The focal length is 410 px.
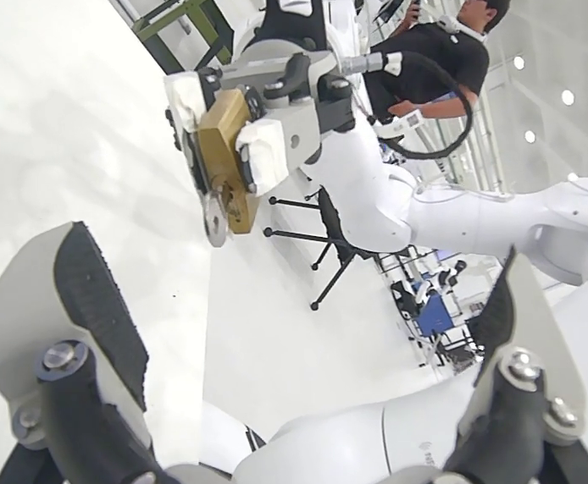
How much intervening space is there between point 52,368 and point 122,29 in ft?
2.019

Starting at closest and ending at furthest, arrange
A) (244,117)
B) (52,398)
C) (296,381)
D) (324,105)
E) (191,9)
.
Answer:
(52,398)
(244,117)
(324,105)
(191,9)
(296,381)

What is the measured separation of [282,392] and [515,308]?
6.593 feet

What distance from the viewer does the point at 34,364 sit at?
0.078 meters

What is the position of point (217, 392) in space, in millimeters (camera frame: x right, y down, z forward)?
(-281, 552, 1502)

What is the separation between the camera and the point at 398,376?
174.47 inches

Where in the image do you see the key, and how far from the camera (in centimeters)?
(214, 222), 14.4 centimeters

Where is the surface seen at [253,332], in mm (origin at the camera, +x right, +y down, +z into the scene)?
(-192, 434, 1952)

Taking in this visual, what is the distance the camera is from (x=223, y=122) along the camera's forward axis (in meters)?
0.132

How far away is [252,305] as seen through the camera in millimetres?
2058

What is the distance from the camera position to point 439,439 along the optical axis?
382 millimetres

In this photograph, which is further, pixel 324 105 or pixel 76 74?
pixel 76 74

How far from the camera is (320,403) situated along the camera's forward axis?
2.351m

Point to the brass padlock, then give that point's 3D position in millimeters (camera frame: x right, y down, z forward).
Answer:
[222, 134], at (-23, -35, 130)

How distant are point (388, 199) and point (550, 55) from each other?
563.0 cm

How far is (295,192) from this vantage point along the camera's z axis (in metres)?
3.496

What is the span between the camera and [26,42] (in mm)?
377

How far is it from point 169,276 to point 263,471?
243 millimetres

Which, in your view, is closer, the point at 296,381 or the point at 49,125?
the point at 49,125
